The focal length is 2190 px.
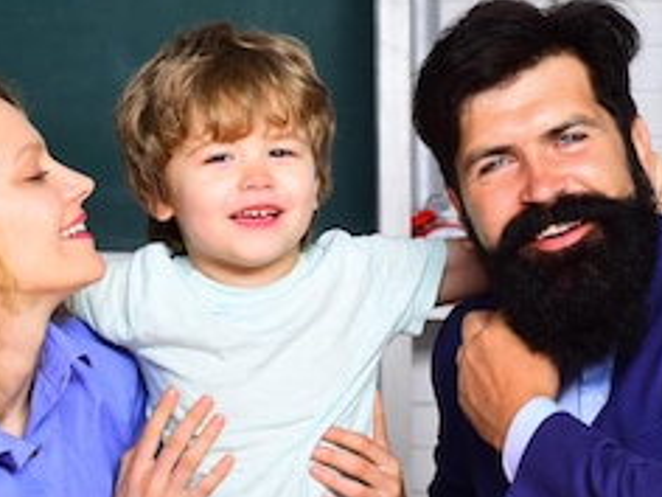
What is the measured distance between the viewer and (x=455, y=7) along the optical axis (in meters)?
3.78

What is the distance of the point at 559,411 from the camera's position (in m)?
2.19

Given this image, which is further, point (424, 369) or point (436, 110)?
point (424, 369)

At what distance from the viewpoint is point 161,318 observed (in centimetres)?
268

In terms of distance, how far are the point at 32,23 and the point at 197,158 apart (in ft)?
3.92

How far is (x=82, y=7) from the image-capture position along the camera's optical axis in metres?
3.80

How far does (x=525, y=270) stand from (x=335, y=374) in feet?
1.05

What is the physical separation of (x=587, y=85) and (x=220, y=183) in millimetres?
461

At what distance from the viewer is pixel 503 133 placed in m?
2.54

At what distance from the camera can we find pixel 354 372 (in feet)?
8.85

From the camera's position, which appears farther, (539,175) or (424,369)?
(424,369)

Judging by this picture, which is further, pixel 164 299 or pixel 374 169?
pixel 374 169

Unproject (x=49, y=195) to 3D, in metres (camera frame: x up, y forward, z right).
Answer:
(0.06, 2.47, -0.32)

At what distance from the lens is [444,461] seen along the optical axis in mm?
2671

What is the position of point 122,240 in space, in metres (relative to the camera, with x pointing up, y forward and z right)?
(0.01, 3.78, -0.36)

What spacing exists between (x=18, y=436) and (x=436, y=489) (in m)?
0.53

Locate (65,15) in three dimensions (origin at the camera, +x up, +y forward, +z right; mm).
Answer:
(406, 3800, -463)

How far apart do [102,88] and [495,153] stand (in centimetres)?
138

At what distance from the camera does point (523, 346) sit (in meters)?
2.41

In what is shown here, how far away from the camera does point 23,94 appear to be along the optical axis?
3.79 metres

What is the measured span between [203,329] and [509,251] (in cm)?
40
